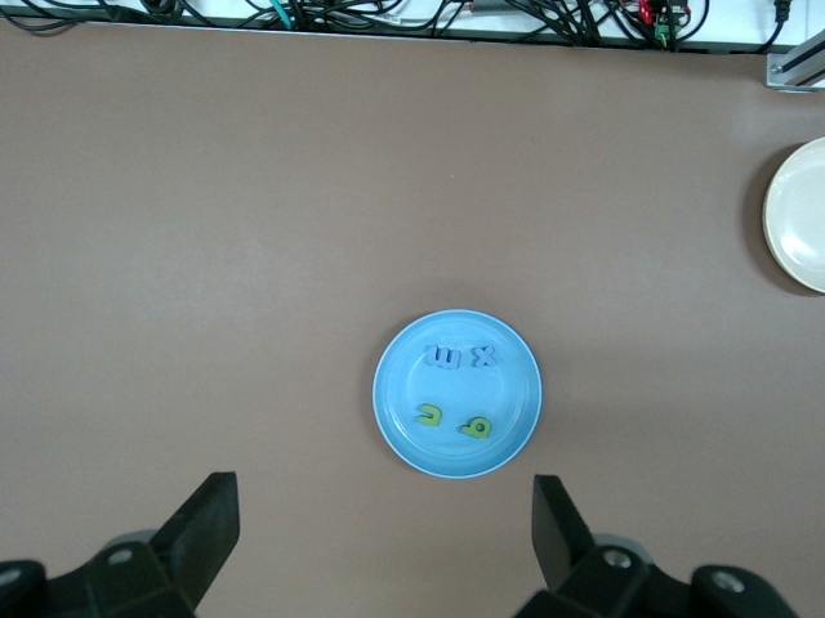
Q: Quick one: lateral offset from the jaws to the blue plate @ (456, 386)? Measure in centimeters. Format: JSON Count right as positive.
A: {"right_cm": 5.8}
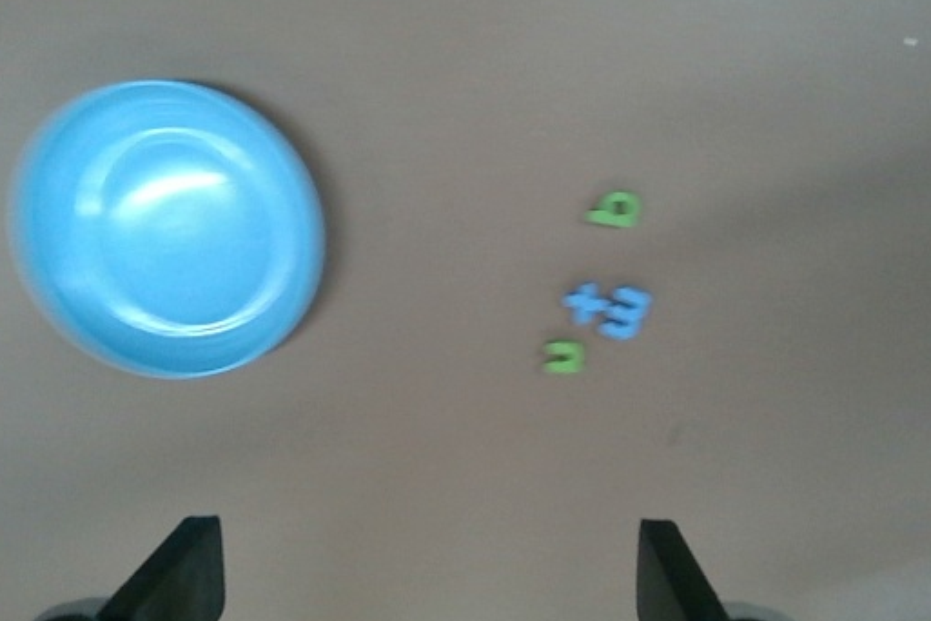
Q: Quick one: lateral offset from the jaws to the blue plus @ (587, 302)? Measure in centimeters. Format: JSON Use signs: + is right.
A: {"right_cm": 9.0}
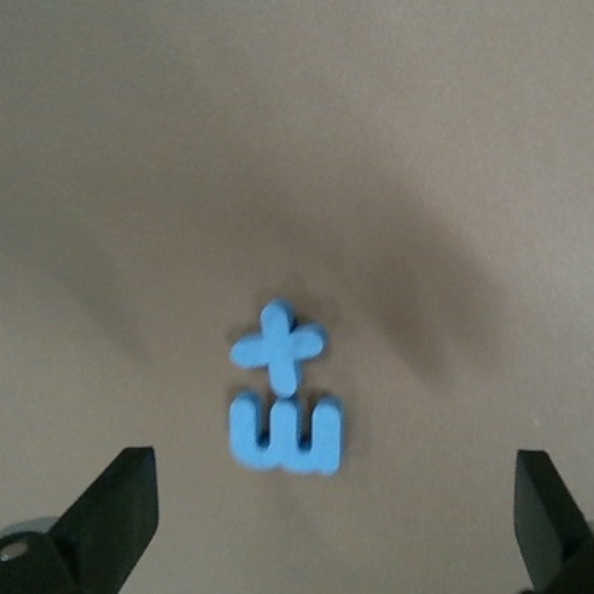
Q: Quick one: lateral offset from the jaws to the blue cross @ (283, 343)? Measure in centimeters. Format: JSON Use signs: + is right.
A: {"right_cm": -1.8}
